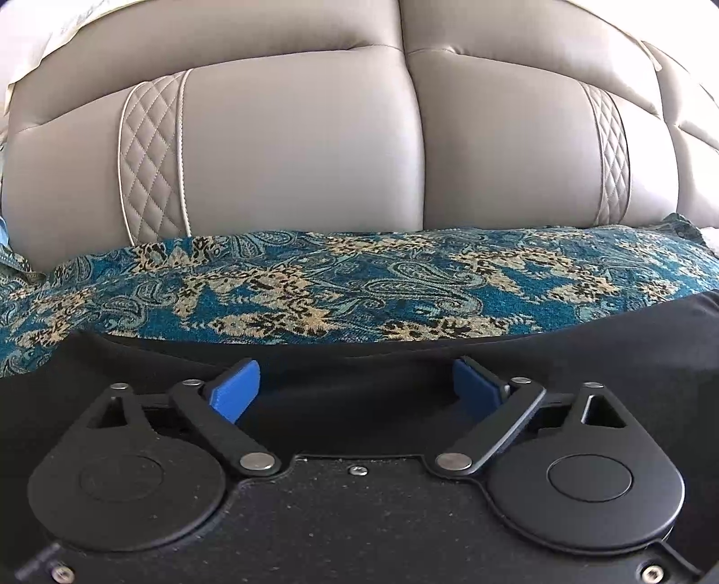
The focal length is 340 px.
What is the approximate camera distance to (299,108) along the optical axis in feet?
1.13

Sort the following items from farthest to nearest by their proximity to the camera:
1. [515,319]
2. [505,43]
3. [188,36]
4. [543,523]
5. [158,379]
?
[505,43] > [188,36] > [515,319] > [158,379] > [543,523]

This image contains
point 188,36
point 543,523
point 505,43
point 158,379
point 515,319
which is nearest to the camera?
point 543,523

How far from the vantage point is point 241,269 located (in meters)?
0.28

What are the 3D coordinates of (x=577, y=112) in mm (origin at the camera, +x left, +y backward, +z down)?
(-334, -379, -258)

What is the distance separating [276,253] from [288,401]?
216 millimetres

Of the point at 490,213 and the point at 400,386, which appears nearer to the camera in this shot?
the point at 400,386

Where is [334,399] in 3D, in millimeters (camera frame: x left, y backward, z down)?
(9, -130, 48)

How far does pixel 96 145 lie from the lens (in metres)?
0.30

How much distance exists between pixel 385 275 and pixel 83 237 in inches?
15.05

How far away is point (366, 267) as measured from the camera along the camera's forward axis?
0.881 ft

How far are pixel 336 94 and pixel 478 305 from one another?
294mm

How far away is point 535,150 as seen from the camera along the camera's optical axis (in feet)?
1.27

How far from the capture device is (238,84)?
327 millimetres

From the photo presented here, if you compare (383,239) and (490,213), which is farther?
(490,213)

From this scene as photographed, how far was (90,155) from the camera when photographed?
0.990ft

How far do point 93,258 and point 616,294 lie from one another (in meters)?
0.55

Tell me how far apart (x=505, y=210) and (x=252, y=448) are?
1.409ft

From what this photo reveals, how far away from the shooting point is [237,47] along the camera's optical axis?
13.30 inches

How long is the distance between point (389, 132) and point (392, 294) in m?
0.24

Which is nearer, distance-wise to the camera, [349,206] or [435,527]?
[435,527]

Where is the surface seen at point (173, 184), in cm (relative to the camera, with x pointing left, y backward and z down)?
(20.9, -32.9, -11.0)

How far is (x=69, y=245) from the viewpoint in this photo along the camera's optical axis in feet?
1.05
